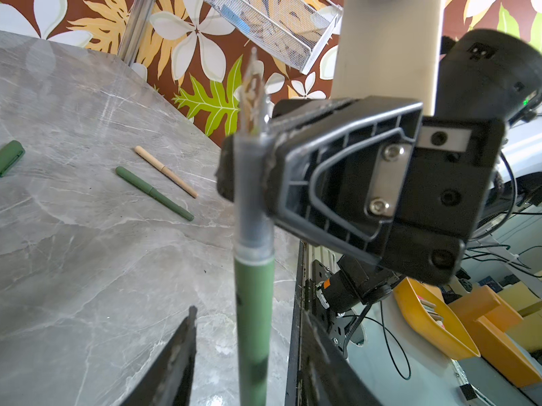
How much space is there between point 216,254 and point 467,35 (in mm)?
350

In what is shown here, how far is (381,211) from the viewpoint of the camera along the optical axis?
98 millimetres

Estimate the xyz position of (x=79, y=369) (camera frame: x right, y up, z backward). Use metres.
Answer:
(-0.159, -0.129, -0.175)

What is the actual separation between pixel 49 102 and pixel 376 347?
74.2 centimetres

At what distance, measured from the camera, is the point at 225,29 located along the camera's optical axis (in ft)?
1.929

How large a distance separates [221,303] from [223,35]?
0.620 metres

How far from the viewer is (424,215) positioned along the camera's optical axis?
10.6 centimetres

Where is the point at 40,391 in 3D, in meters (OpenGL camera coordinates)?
(-0.170, -0.131, -0.153)

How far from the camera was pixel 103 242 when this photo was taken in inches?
9.94

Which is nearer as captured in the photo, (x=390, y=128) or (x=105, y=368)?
(x=390, y=128)

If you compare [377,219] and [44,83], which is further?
[44,83]

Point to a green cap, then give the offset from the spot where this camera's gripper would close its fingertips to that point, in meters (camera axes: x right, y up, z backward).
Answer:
(3, 159), offset (-0.286, 0.095, -0.130)

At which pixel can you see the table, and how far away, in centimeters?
(30,246), 20.2 centimeters

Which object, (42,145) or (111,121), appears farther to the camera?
(111,121)

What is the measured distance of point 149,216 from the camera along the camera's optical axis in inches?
12.69

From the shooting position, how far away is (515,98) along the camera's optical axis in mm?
149

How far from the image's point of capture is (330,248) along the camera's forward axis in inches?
3.14

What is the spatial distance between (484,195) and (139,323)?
28.2cm

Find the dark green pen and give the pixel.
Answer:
[254,298]

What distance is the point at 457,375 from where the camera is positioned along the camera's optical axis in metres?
0.689
